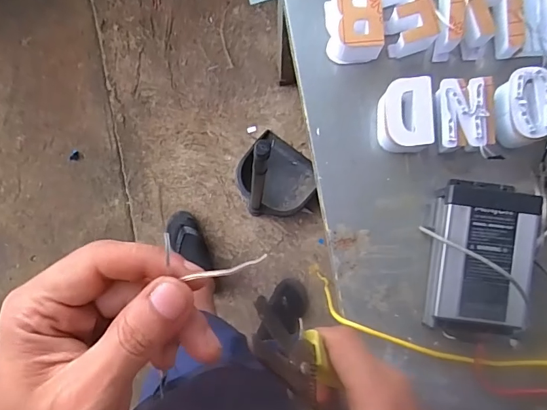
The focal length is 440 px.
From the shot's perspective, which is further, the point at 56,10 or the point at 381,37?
the point at 56,10

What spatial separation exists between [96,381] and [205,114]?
4.307 ft

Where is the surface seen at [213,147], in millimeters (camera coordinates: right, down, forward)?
(-193, -180, 1406)

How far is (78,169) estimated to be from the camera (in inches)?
56.09

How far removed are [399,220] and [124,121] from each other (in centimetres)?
109.0

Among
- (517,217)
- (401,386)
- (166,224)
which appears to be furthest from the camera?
(166,224)

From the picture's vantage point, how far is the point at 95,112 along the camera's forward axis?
142.7 cm

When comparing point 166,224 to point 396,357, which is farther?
point 166,224

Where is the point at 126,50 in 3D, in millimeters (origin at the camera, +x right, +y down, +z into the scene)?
(-470, -485, 1434)

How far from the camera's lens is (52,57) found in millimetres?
1449

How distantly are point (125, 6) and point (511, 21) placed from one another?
4.039 ft

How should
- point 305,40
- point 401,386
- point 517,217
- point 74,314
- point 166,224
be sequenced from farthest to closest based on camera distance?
point 166,224
point 305,40
point 517,217
point 401,386
point 74,314

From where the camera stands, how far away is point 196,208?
1383 millimetres

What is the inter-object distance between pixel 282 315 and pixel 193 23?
0.973 metres

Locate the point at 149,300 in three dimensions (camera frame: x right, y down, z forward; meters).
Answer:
(-0.050, 0.039, 0.171)

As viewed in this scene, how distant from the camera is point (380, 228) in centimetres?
58.2

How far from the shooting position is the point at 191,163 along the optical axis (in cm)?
140.3

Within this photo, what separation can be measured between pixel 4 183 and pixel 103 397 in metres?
1.517

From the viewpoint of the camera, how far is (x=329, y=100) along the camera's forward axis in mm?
608

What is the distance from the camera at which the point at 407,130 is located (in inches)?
22.00

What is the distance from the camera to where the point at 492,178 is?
1.973 feet

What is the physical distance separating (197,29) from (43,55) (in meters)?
0.505

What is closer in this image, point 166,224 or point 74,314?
point 74,314
